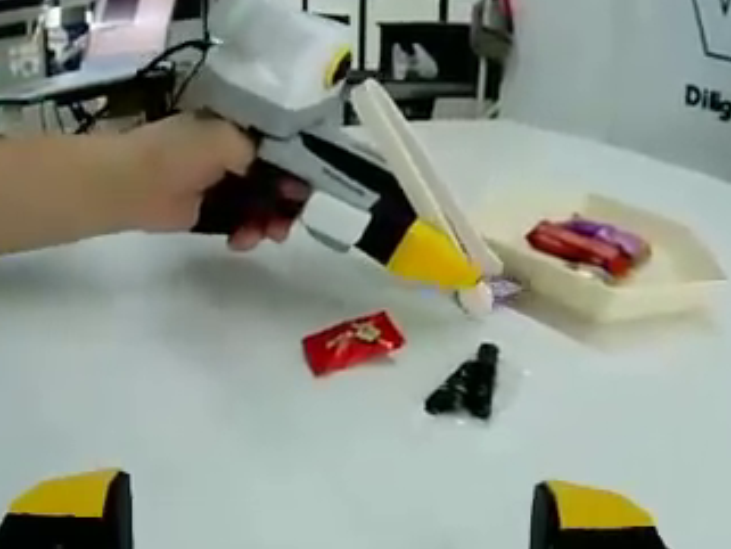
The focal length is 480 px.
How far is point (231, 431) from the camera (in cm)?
18.5
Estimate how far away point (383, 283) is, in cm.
30.7
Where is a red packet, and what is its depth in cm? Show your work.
Pixel: (347, 345)
Opposite edges: (305, 357), (397, 328)
Apparent span = sqrt((397 - 305)^2 + (357 - 328)^2) = 96 px
Actual span: about 4.7 cm
Distance from the camera = focal length * actual span / apparent span = 480 * 4.7 / 96 = 23.5 cm
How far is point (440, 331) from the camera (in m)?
0.254
